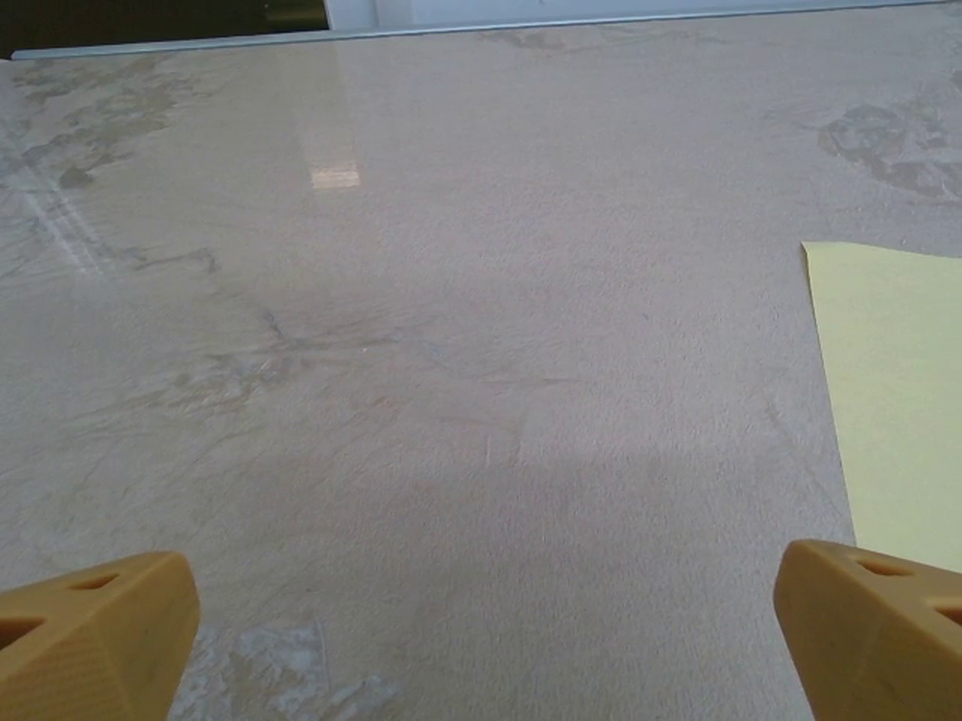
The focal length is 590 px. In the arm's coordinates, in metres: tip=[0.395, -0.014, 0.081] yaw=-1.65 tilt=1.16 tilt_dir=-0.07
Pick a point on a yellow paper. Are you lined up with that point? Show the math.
Yellow paper: at (887, 304)
Spot straight below the gripper: (485, 667)
Error right in the image ≈ 0.149 m
Error up in the image ≈ 0.119 m
Image right, in the arm's axes = (cos(yaw), sin(yaw)) = (cos(-1.65), sin(-1.65)) = (-0.079, -0.997)
Image up, in the arm's axes = (-sin(yaw), cos(yaw)) = (0.997, -0.079)
Move = error right × image right + error up × image up = 0.149 × (-0.079, -0.997) + 0.119 × (0.997, -0.079) = (0.107, -0.158) m
Target = tip + move = (0.395, -0.014) + (0.107, -0.158) = (0.502, -0.172) m
Length of the move = √(0.107² + (-0.158)²) = 0.191 m
Lined up (within 0.02 m)? 0.191 ≥ 0.02, so no
